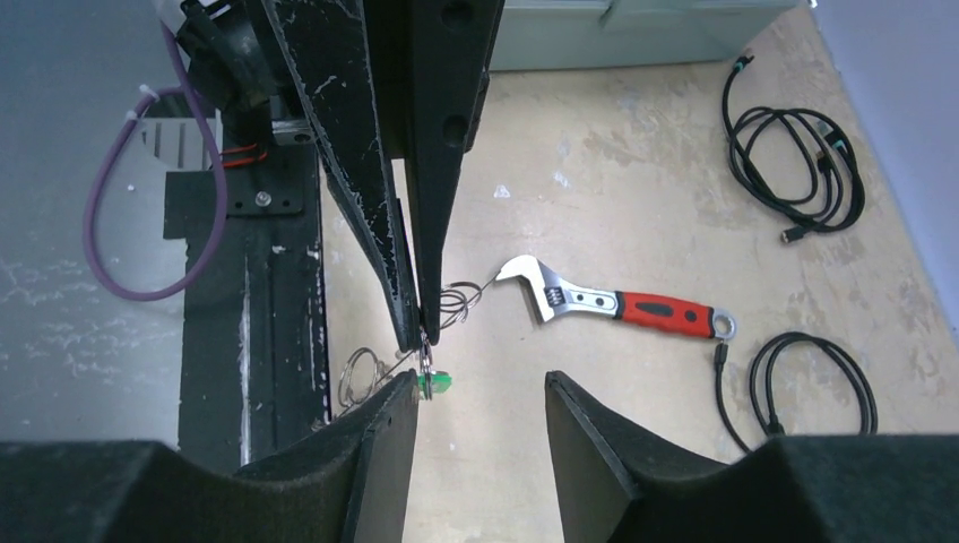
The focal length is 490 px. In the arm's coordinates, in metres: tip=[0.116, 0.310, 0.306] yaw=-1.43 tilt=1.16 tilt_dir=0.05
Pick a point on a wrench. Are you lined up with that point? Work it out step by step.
Wrench: pixel (684, 317)
Going straight down, the gripper lands at: (412, 419)
Gap right in the picture ≈ 0.264 m
Gap up in the picture ≈ 0.101 m
Picture right, in the arm's axes = (cos(yaw), sin(yaw)) = (cos(-1.43), sin(-1.43)) = (0.140, -0.990)
Picture up, in the arm's axes = (-sin(yaw), cos(yaw)) = (0.990, 0.140)
Move = gap right × picture right + gap up × picture up = 0.264 × (0.140, -0.990) + 0.101 × (0.990, 0.140) = (0.137, -0.247) m
Target = tip + move = (0.116, 0.310) + (0.137, -0.247) = (0.253, 0.063) m
Distance to move = √(0.137² + (-0.247)²) = 0.282 m
Lined up (within 0.02 m)? 0.282 ≥ 0.02, so no
